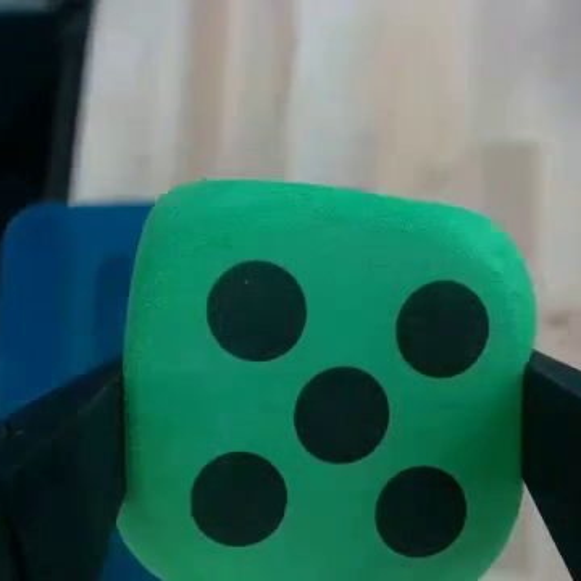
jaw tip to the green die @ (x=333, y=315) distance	0.024 m
